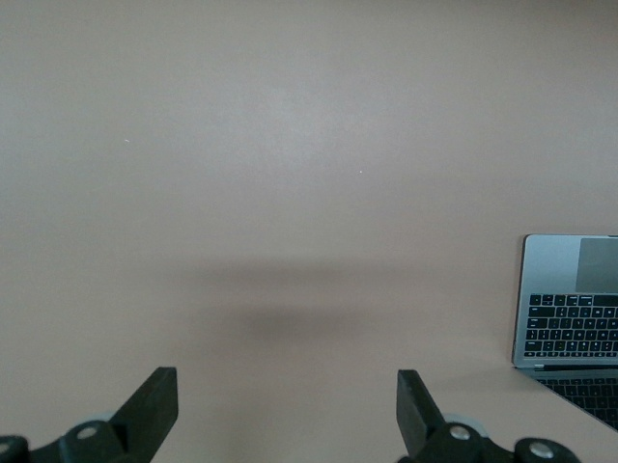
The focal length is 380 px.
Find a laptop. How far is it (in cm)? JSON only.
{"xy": [565, 341], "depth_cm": 57.5}
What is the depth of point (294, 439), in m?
0.582
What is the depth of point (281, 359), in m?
0.565
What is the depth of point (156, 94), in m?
0.507
